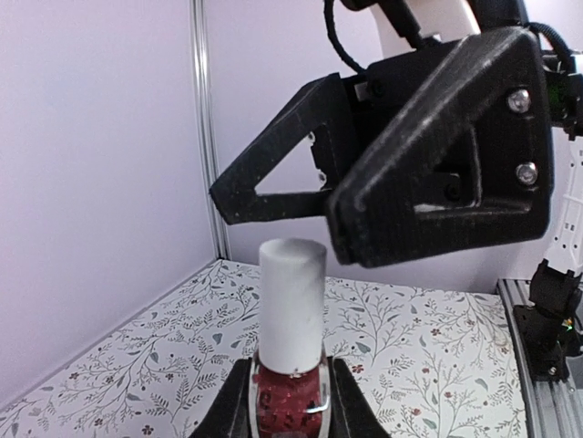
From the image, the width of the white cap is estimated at 0.6 inches.
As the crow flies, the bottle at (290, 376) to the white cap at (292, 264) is 1.1 inches.
